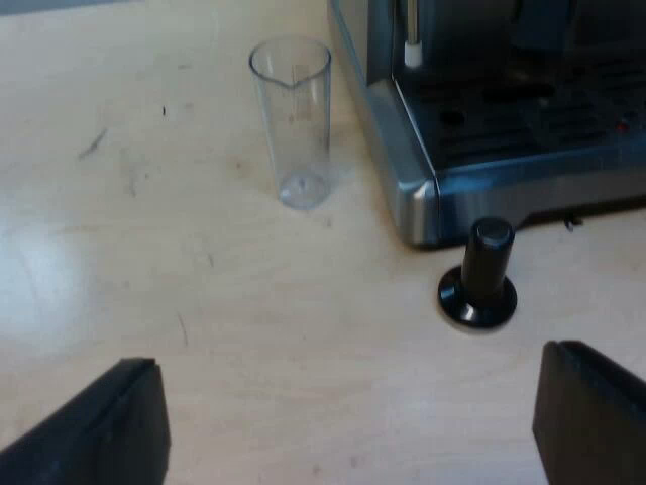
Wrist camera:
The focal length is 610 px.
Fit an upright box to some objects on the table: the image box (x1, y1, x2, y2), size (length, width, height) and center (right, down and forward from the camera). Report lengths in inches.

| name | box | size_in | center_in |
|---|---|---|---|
| black coffee tamper | [438, 218, 517, 331] | [1.8, 1.4, 2.6] | [3.7, 0.8, 14.3] |

